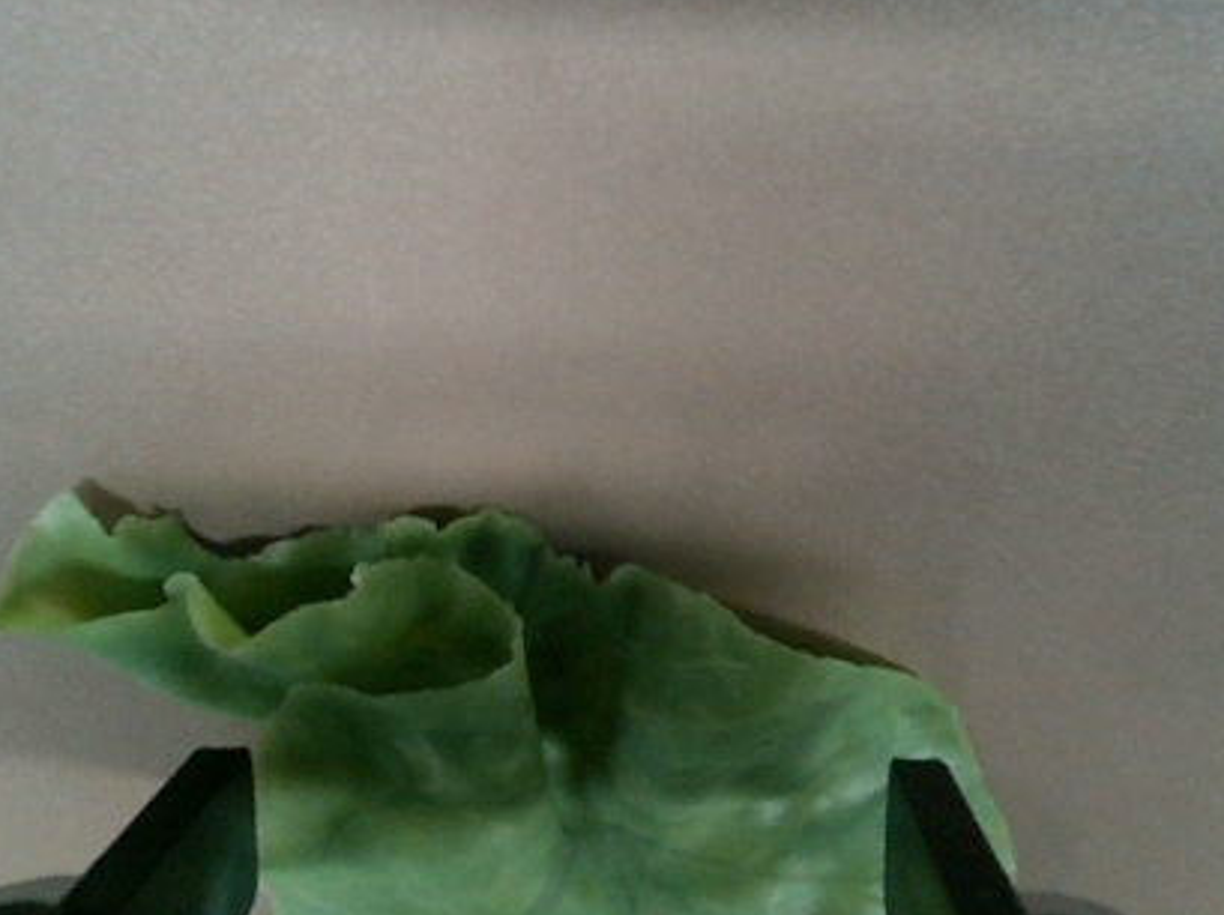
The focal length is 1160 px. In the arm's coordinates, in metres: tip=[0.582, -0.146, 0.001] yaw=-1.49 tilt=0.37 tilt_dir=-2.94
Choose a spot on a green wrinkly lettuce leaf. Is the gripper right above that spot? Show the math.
Green wrinkly lettuce leaf: at (570, 811)
Where the gripper would land: (571, 821)
Offset right in the image ≈ 0.000 m
Offset up in the image ≈ 0.011 m
Image right, in the arm's axes = (cos(yaw), sin(yaw)) = (cos(-1.49), sin(-1.49)) = (0.081, -0.997)
Image up, in the arm's axes = (-sin(yaw), cos(yaw)) = (0.997, 0.081)
Move = offset right × image right + offset up × image up = 0.000 × (0.081, -0.997) + 0.011 × (0.997, 0.081) = (0.011, 0.001) m
Target = tip + move = (0.582, -0.146) + (0.011, 0.001) = (0.593, -0.145) m
Length of the move = √(0.011² + 0.001²) = 0.011 m
Lined up (within 0.02 m)? 0.011 < 0.02, so yes
